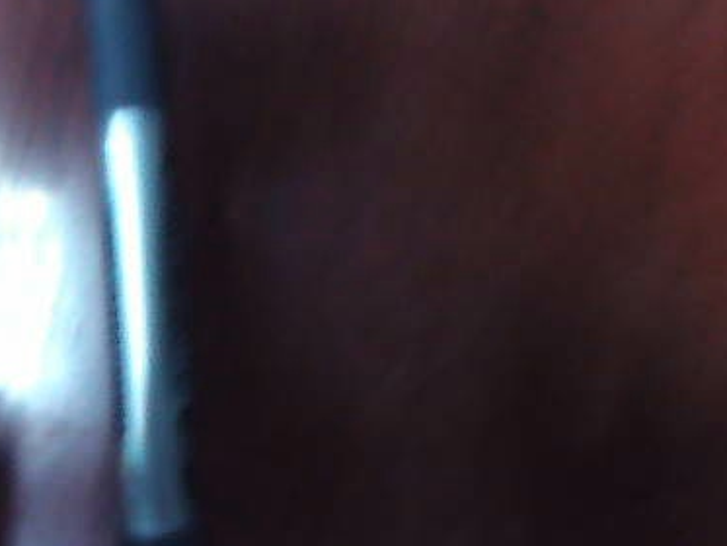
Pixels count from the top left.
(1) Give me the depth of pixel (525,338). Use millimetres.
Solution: 137 millimetres.
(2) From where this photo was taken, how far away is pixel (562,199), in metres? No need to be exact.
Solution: 0.14 metres.
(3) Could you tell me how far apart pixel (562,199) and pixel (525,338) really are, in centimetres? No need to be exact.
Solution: 2 centimetres.
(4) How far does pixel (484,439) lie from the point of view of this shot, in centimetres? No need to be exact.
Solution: 14 centimetres.
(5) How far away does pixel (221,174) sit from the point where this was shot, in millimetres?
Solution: 126 millimetres.
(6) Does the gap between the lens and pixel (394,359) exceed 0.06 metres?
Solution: Yes.
